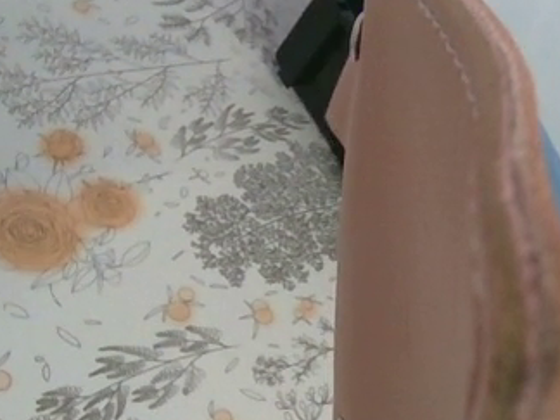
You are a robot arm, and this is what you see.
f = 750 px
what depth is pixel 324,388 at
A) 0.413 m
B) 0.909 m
A
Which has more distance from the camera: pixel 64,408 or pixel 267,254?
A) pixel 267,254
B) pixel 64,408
A
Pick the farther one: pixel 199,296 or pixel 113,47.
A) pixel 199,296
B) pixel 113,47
B
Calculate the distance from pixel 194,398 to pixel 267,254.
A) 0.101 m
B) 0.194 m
A
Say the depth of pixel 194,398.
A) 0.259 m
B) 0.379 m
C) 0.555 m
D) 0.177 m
B
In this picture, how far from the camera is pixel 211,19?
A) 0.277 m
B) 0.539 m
B
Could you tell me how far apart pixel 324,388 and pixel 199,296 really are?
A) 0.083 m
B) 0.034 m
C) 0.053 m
A
